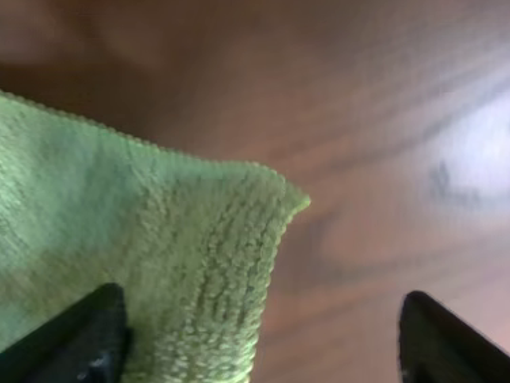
The approach-axis offset between the TCP and the cloth at (8, 208) is four centimetres.
For the TCP to aim directly at the cloth at (8, 208), the required in-plane correction is eight centimetres left and zero centimetres up.
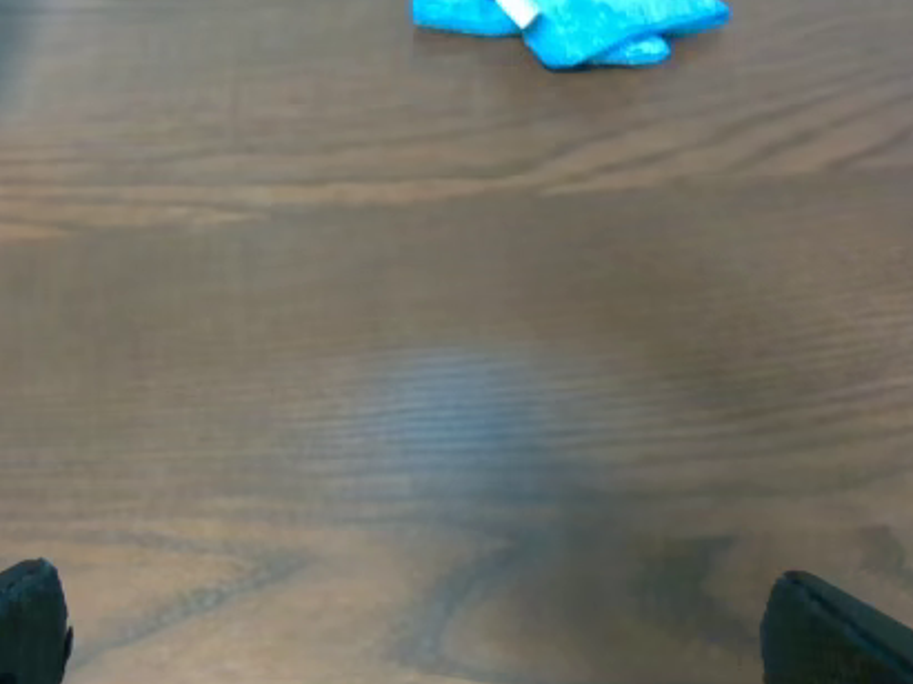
The approach-axis offset between the TCP and the blue cloth at (614, 5) is thirty-six centimetres.
For the TCP to aim directly at the blue cloth at (614, 5), the required in-plane correction is eleven centimetres right and eight centimetres up.
